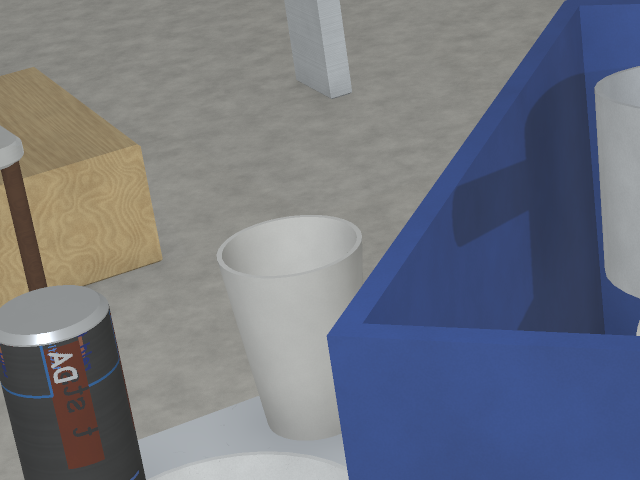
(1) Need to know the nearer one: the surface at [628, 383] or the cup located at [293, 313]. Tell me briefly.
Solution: Going with the surface at [628, 383].
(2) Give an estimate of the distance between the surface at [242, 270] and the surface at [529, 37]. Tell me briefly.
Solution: My estimate is 307.6 centimetres.
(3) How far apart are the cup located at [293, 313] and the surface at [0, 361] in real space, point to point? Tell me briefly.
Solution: ~16.3 centimetres
